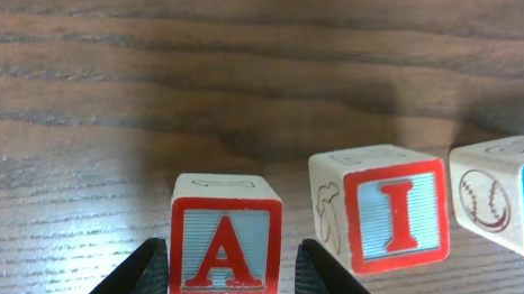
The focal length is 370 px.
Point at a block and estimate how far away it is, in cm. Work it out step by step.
Location: (227, 207)
Opposite edges: (171, 238), (280, 240)
Size in pixels = √((280 - 171)² + (240 - 238)²) = 109 px
Actual size ≈ 2.7 cm
Depth = focal length · actual size / size in pixels = 370 · 2.7 / 109 = 9.2 cm
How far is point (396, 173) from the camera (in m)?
0.10
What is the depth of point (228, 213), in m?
0.09
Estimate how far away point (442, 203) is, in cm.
9.9
